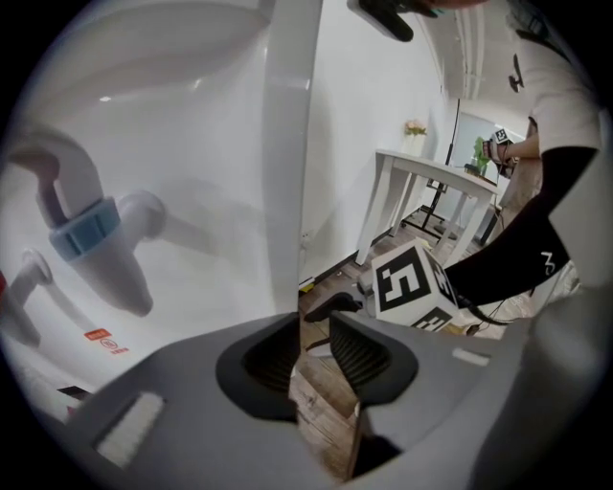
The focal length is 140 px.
Query: What's the distance to point column 392, row 226 from the camera position (centimetres)?
Result: 142.2 cm
Query: Roughly how far is point column 209, row 263 from point column 414, row 138 in the actual scene (centimetres)?
Result: 128.4 cm
Query: Would you say point column 227, row 312 or point column 408, row 226 is farther from the camera?
Result: point column 408, row 226
Query: What's the camera's distance to point column 209, row 263 (centimetres)?
Result: 8.8 cm
Query: Okay, point column 393, row 127 versus point column 414, row 138: which one's closer to the camera?
Result: point column 393, row 127
Query: In this picture, how far from the camera is point column 274, row 215 (centimetres)?
Result: 7.6 cm
